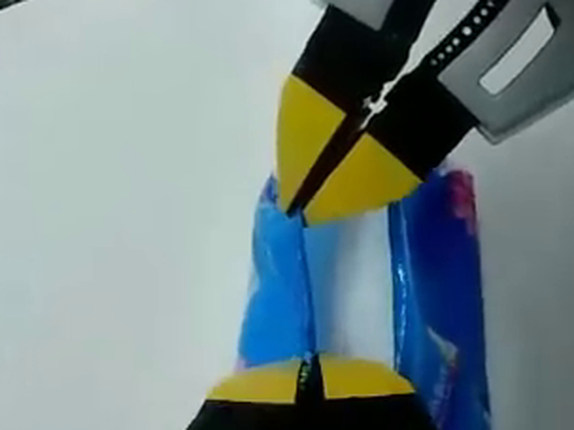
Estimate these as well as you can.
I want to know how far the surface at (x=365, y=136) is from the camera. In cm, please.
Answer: 10.2
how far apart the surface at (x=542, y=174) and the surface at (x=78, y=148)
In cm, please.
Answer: 31.0
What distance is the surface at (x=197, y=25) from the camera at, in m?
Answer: 0.322
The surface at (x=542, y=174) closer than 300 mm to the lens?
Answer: Yes
